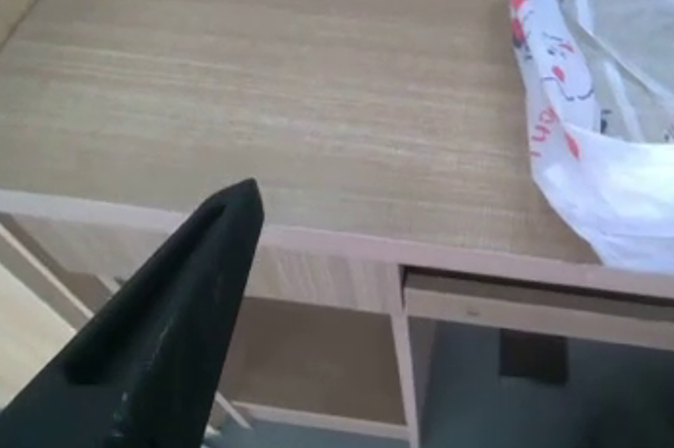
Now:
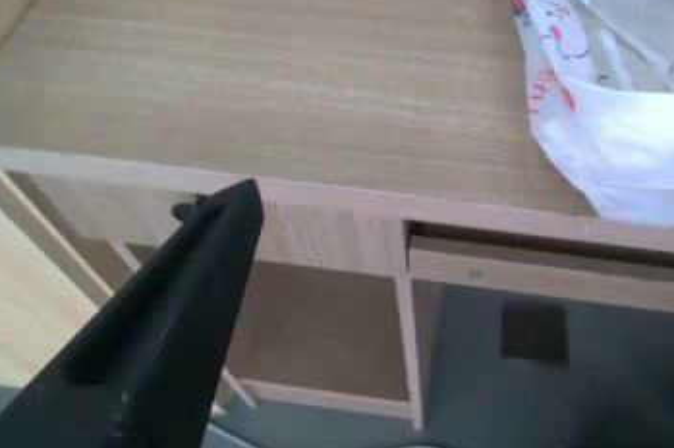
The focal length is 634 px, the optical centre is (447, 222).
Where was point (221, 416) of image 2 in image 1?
[214, 437]
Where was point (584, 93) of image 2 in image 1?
[589, 142]
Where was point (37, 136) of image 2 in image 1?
[15, 175]
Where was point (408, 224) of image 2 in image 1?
[403, 268]
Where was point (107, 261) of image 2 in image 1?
[93, 292]
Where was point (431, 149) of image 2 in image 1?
[428, 191]
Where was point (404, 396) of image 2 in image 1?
[400, 420]
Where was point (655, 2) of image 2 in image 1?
[661, 32]
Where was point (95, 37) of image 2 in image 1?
[78, 68]
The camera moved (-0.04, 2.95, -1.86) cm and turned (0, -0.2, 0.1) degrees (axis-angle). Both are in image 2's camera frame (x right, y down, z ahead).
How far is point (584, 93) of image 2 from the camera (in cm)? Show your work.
In image 1: (589, 142)
Lens distortion: small
Without the rotation = (589, 142) rotated by (0, 0.2, -0.1) degrees = (591, 142)
Parallax in y = 142 - 93 = 49 px
Pixels from centre = 142 - 222 = -80 px
Depth = (focal length × move down - pixels from centre × move ahead) / parallax = (634 × 2.95 - (-80) × (-1.86)) / 49 = (1870.3 - 148.8) / 49 = 1721.5 / 49 = 35.1 cm
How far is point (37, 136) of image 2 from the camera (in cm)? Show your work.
In image 1: (15, 175)
Lens distortion: too large to triangulate
Depth ≈ 42.9 cm
